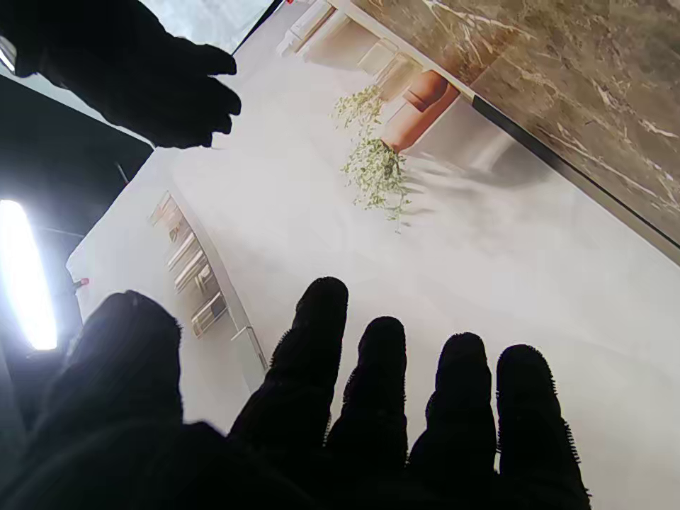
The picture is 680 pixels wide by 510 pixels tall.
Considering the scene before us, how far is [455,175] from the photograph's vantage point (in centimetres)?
67.9

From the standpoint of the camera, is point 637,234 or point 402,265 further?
point 402,265

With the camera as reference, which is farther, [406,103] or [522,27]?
[406,103]

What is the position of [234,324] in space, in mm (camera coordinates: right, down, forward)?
(-245, 163, 898)

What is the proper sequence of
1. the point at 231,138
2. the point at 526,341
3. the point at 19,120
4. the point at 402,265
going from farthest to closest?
the point at 19,120
the point at 231,138
the point at 402,265
the point at 526,341

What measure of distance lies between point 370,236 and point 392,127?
21.9cm

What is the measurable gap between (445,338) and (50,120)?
138.87 inches

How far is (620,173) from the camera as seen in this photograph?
42.0 centimetres

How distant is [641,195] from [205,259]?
0.90 metres

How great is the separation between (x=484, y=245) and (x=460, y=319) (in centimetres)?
12.7

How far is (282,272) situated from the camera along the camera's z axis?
2.822ft

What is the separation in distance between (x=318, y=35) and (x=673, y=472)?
3.547 feet

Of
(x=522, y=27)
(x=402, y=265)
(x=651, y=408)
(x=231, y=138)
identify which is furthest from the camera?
(x=231, y=138)

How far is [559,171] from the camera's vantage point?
58.9cm

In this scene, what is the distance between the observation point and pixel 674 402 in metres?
0.46

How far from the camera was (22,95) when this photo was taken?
282.1 cm

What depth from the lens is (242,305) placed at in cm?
90.3

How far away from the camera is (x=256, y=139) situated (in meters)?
1.01

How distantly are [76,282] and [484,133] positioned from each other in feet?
4.62

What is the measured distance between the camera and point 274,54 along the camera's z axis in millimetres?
1088

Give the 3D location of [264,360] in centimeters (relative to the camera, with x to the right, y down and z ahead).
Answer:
(-16.4, 22.9, 83.5)

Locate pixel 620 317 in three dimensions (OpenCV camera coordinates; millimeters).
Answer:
(375, 84, 516)
